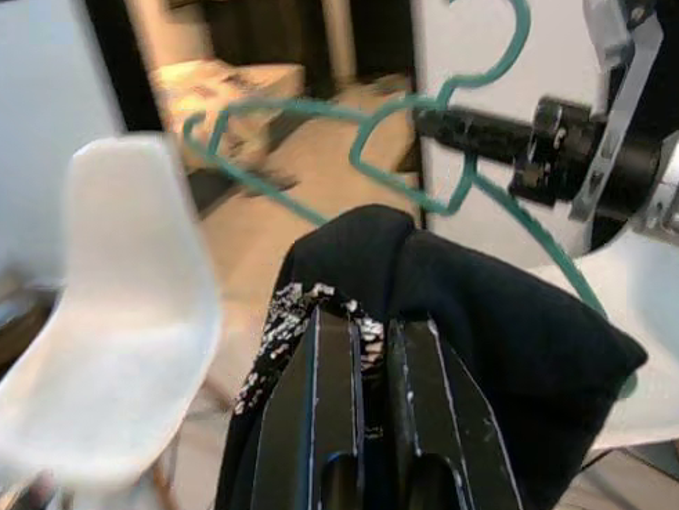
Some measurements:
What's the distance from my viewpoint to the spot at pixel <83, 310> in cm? 109.7 centimetres
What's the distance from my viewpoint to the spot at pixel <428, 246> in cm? 12.1 centimetres
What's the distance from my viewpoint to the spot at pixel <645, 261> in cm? 101.3 centimetres
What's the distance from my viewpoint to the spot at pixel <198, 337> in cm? 103.2 centimetres
